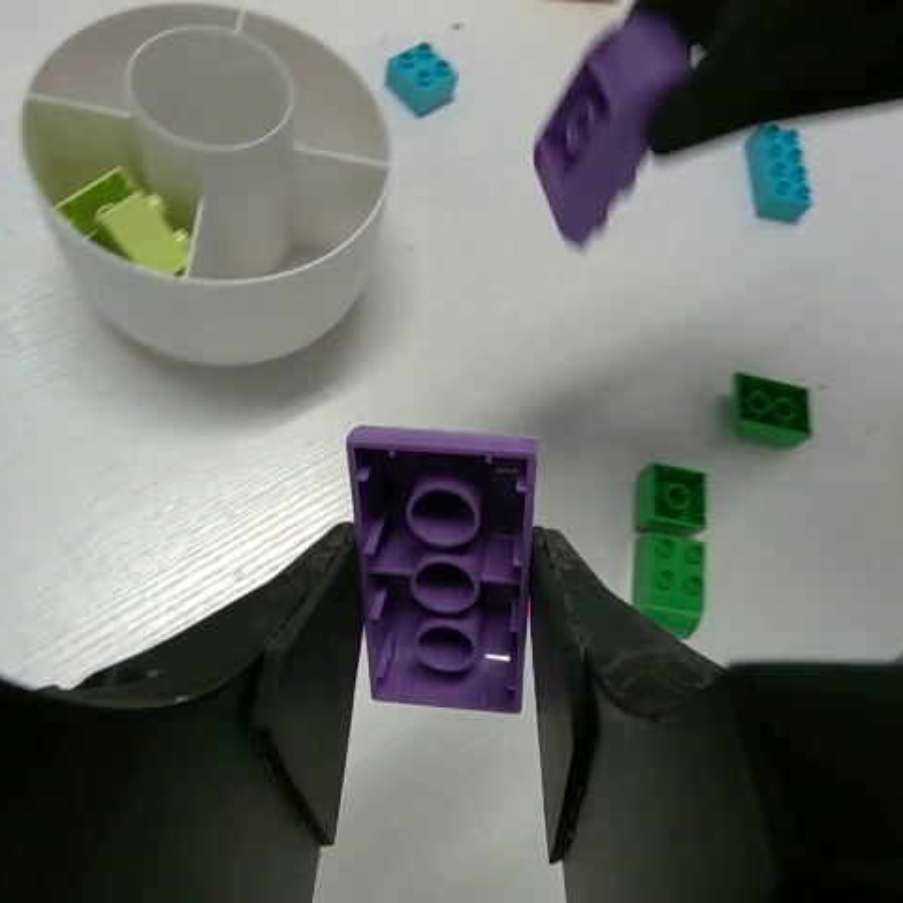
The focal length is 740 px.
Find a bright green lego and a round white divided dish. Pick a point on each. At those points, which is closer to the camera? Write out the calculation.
Bright green lego: at (772, 412), depth ~ 41.8 cm
Round white divided dish: at (232, 117), depth ~ 31.3 cm
Depths: 31.3 < 41.8
Answer: round white divided dish
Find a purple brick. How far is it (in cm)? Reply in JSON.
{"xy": [444, 499], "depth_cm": 13.7}
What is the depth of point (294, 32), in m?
0.337
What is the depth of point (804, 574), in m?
0.409
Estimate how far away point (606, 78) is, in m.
0.206
